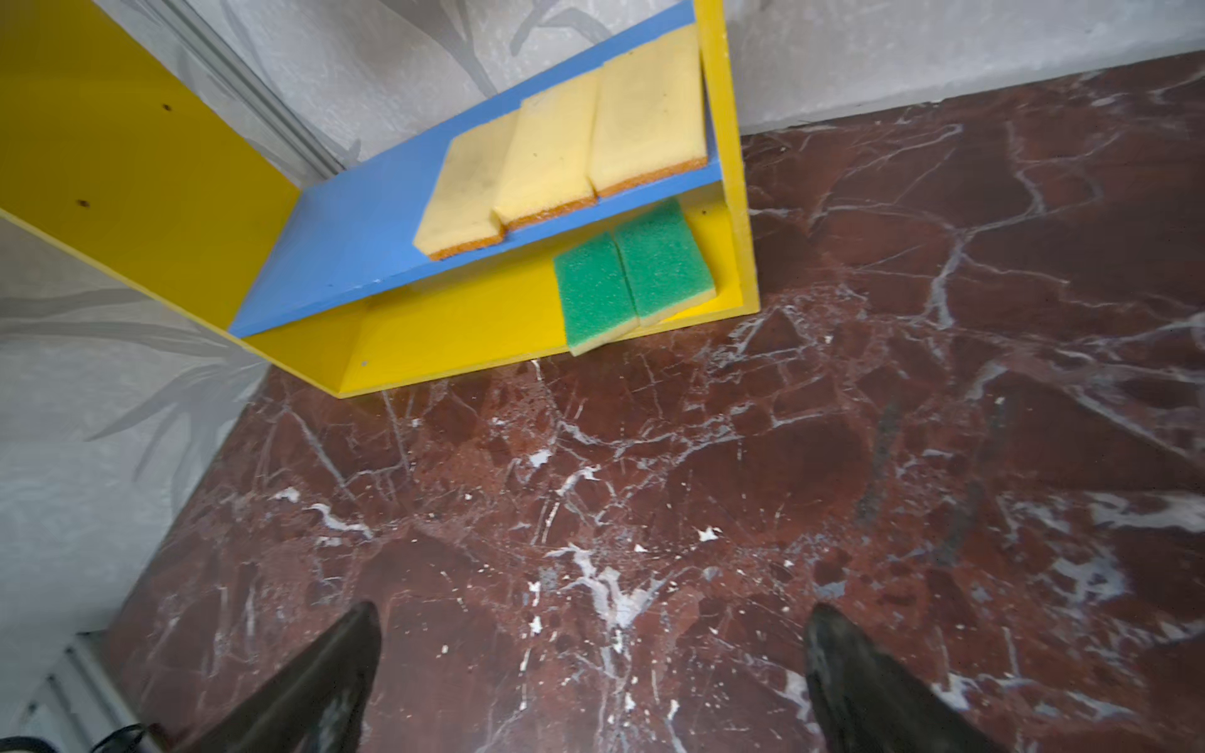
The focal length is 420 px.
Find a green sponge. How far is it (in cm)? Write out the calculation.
Location: (671, 283)
Opposite edges: (627, 277), (697, 246)
Apparent size = sqrt((697 - 627)^2 + (277 - 246)^2) = 77 px
True size ≈ 6.6 cm
Distance = focal length * true size / apparent size = 420 * 6.6 / 77 = 36.0 cm
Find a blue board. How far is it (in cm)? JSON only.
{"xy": [345, 255], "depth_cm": 39.9}
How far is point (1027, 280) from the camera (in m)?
0.28
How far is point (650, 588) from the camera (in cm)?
29.6
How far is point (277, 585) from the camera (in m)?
0.45
